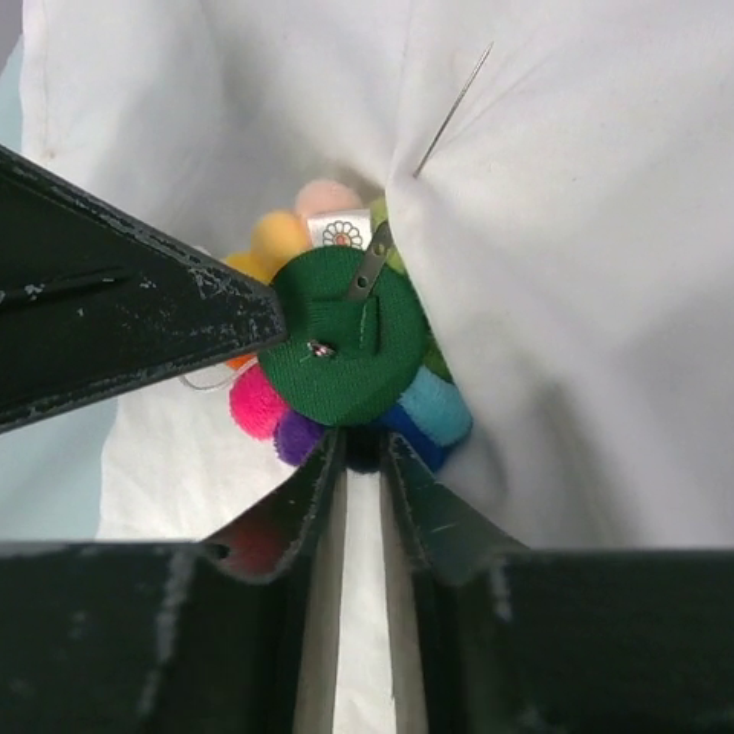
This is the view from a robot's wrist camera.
**Question:** Given that the flower emblem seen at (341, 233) won't move, must the cloth seen at (621, 228) go left or right to reach it? Return JSON.
**Answer:** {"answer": "left"}

**Question:** Moving 2 centimeters along the pointing direction, do the gripper's fingertips overshoot the flower emblem? Return JSON.
**Answer:** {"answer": false}

